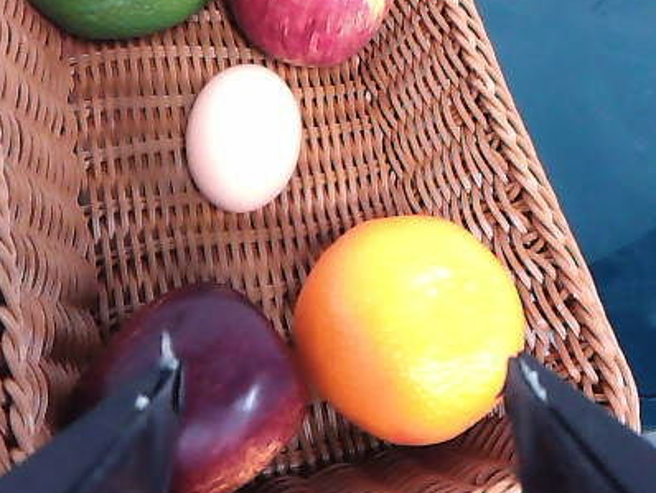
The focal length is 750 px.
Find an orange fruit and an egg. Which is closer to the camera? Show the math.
Orange fruit: at (409, 323), depth ~ 23.2 cm
Egg: at (244, 121), depth ~ 27.3 cm
Comparison: 23.2 < 27.3
Answer: orange fruit
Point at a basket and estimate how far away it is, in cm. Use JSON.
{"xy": [88, 220], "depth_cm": 28.0}
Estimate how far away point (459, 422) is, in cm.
23.6
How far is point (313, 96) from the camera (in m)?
0.337
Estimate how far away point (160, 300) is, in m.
0.226
